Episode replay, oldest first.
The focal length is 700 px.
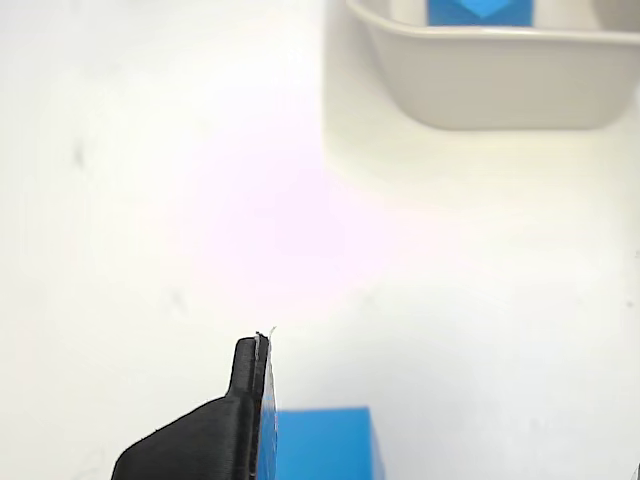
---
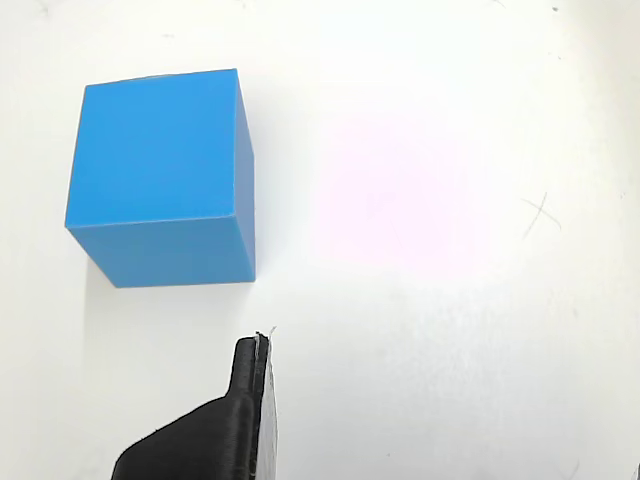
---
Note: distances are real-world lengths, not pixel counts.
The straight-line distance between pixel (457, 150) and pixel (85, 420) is 160 mm.
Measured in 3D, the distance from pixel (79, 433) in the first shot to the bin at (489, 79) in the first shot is 274 mm.
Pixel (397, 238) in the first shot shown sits 353 mm from the camera.
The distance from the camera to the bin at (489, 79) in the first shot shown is 328 mm.
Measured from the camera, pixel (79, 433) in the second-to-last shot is 315 mm away.
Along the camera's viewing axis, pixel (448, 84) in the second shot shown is 256 mm out.
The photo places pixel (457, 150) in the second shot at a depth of 244 mm.
